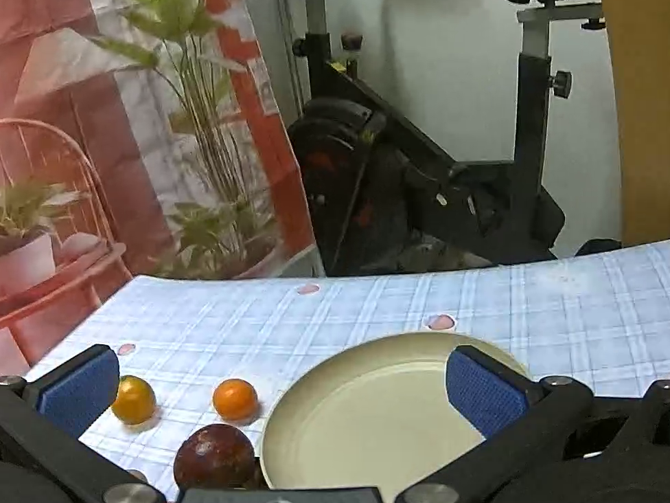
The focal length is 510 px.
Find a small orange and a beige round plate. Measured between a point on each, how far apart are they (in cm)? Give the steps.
Small orange: at (235, 398), depth ~ 39.8 cm
Beige round plate: at (369, 416), depth ~ 36.1 cm
Gap in the image plane ~ 10.3 cm
Depth gap = 39.8 - 36.1 = 3.7 cm
Straight-line distance = sqrt(gap in the image plane**2 + depth gap**2) = sqrt(10.3**2 + 3.7**2) = 10.9 cm
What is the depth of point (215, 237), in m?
1.197
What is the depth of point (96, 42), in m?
0.963
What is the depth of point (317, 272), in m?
1.428
